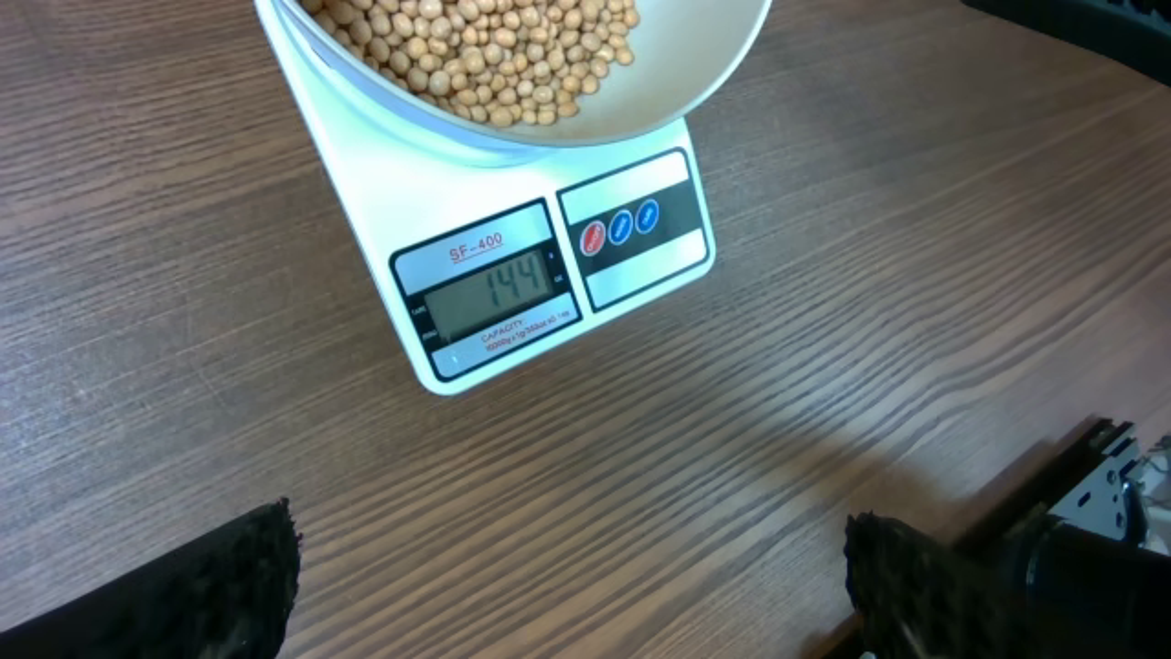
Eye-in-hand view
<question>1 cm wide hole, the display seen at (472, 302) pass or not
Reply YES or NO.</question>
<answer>NO.</answer>
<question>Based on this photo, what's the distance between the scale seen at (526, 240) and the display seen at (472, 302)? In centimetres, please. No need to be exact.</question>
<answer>Around 3 cm.</answer>
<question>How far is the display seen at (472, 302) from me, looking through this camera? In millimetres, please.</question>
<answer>Around 239 mm.</answer>
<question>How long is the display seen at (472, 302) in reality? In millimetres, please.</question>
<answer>Around 50 mm.</answer>
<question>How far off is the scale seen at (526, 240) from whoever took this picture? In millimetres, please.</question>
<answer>Around 244 mm.</answer>
